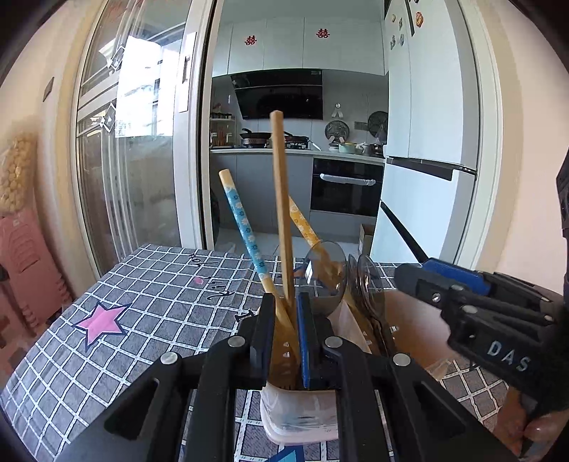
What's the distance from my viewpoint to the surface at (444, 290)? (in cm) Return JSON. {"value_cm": 9.2}
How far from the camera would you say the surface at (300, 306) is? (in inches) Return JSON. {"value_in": 4.1}
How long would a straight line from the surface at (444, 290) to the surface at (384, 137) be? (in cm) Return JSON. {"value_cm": 233.3}
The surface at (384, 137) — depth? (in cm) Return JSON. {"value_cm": 192.0}
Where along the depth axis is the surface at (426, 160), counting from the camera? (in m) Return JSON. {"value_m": 0.590}
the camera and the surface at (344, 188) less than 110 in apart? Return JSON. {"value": true}
